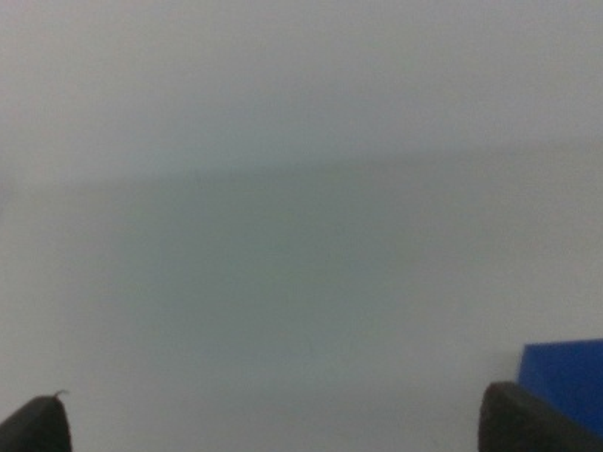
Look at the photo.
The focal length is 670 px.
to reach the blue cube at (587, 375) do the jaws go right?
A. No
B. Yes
B
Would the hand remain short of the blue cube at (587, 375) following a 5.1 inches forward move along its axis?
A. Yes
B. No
A
